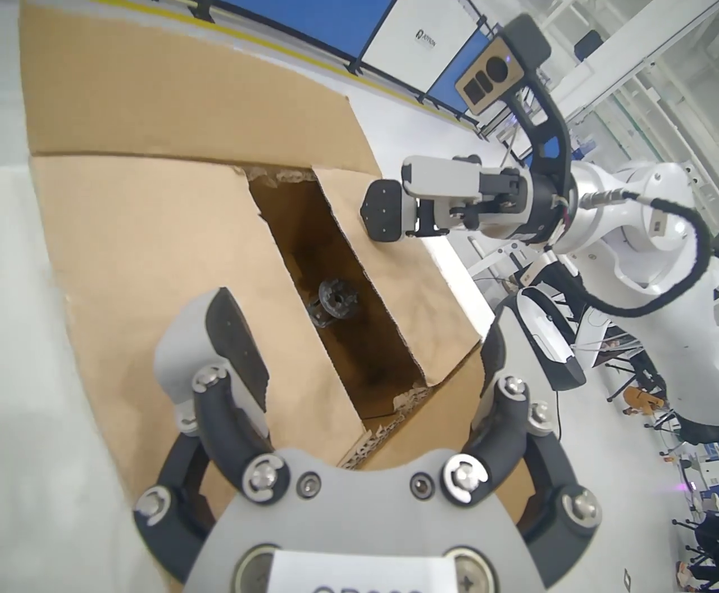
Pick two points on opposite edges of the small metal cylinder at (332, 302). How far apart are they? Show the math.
Physical span ≈ 5.2 cm
Edges: (324, 281), (339, 319)
Span in pixels = √((339 − 324)² + (319 − 281)²) = 41 px
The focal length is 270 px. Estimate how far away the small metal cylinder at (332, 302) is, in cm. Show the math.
Distance from the camera = focal length × physical span ÷ span in pixels = 270 × 5.2 ÷ 41 = 34.2 cm
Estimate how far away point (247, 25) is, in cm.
178.7
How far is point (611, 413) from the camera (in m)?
2.770
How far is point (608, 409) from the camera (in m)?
2.764
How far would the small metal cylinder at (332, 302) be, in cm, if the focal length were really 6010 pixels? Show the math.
Distance from the camera = focal length × physical span ÷ span in pixels = 6010 × 5.2 ÷ 41 = 762.2 cm
